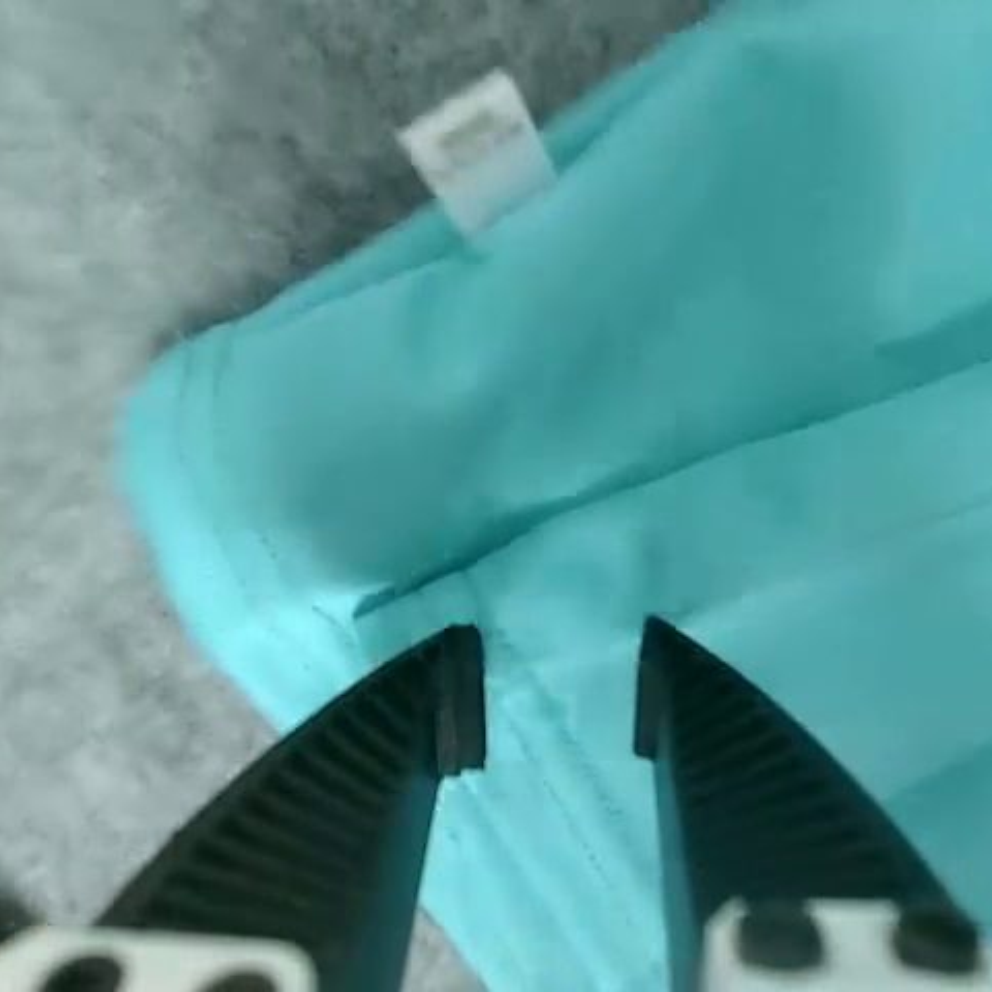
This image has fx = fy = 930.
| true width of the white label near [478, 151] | 0.016 m |
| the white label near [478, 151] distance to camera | 0.125 m |
